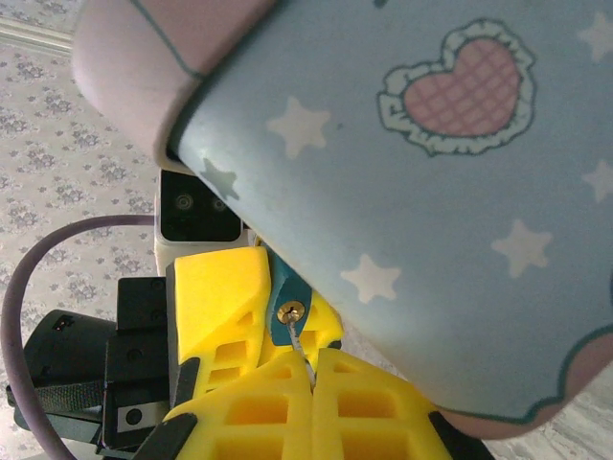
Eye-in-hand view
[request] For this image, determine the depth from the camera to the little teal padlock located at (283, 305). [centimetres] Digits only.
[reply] 10.6
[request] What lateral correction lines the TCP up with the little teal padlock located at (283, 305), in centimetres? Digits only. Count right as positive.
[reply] -0.8
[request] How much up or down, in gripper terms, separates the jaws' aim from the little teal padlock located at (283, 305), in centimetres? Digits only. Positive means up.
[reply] 0.7
